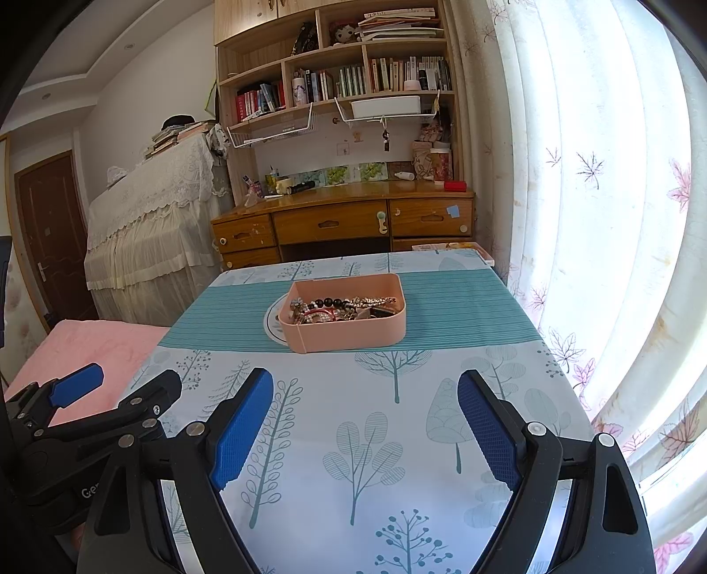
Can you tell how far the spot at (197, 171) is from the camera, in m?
It's 1.126 m away.
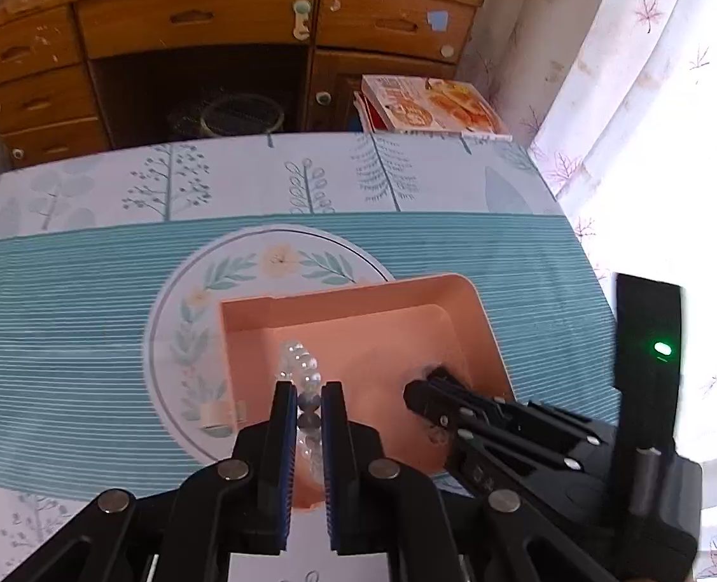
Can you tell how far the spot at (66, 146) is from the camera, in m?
It's 0.747 m away.
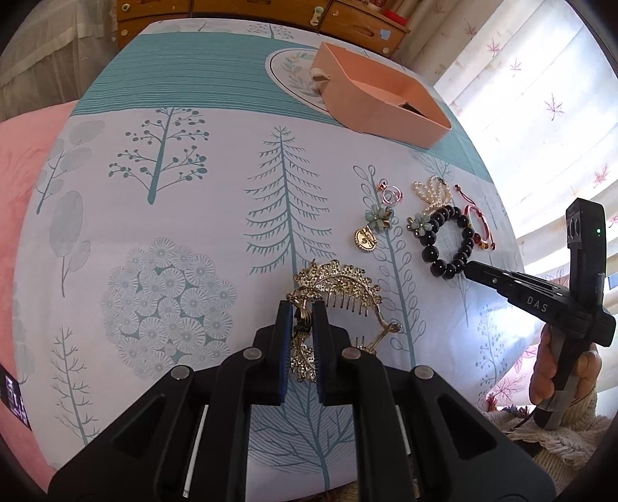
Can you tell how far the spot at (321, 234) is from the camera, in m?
It's 0.171 m away.
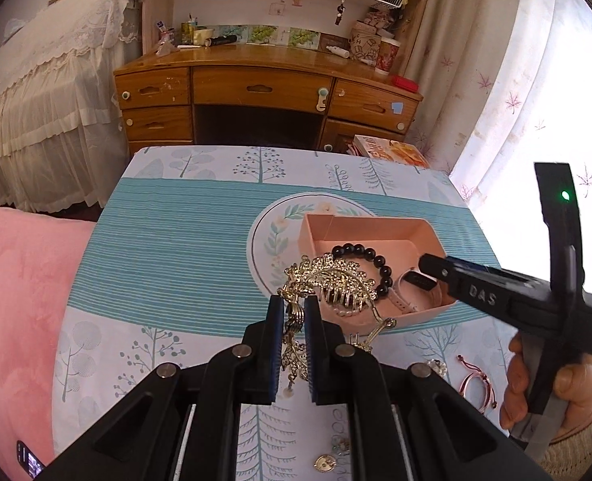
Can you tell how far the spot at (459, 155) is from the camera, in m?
It's 0.642 m away.
